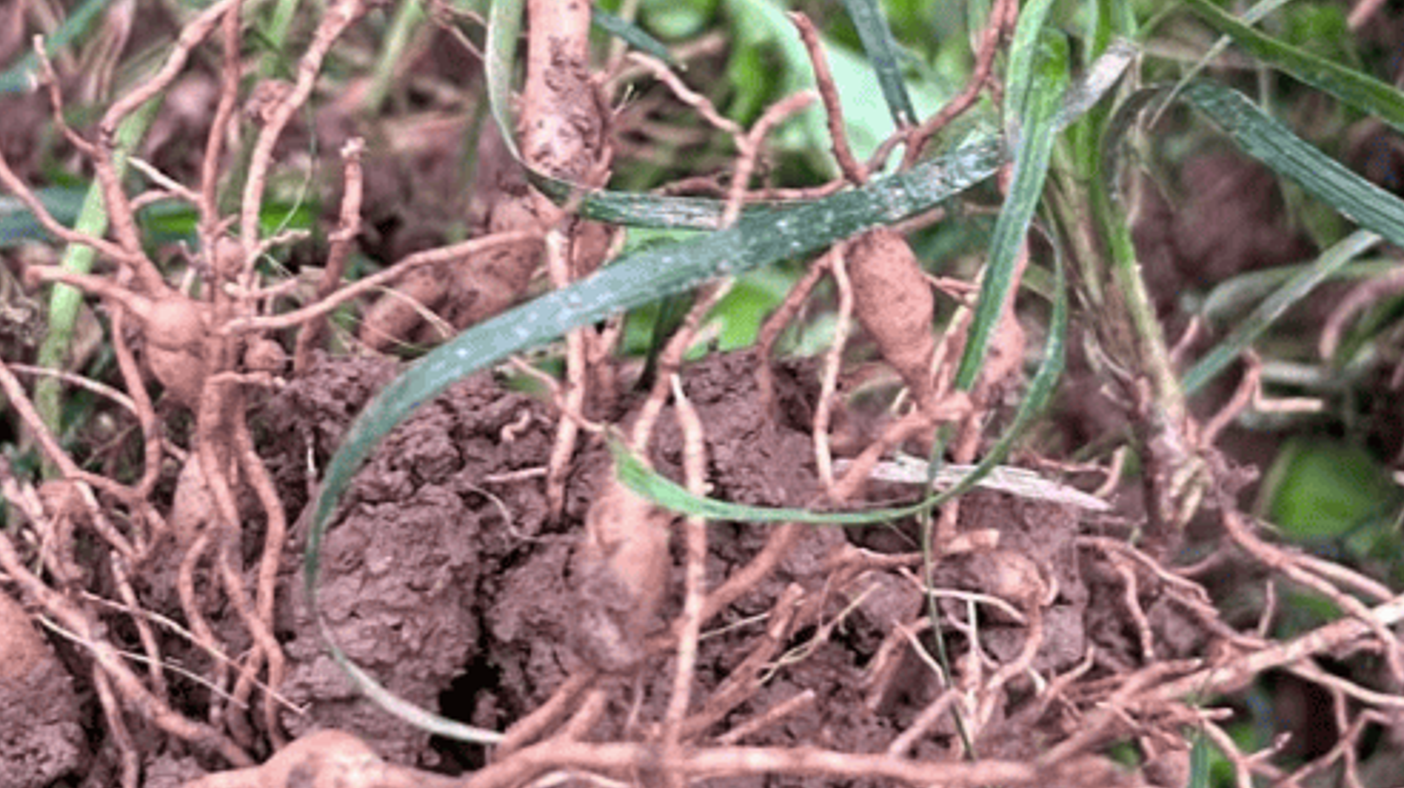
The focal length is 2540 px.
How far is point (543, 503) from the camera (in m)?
0.332
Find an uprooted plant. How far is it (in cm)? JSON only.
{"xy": [509, 718], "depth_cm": 32.9}
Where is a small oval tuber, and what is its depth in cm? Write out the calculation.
Pixel: (620, 575)
Edge pixels: (614, 672), (626, 483)
Span in the image = √((626 - 614)² + (672 - 483)²) = 189 px
True span ≈ 2.2 cm
Distance = focal length × true span / span in the image = 2540 × 2.2 / 189 = 29.6 cm
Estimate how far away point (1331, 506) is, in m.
0.441
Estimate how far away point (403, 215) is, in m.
0.429
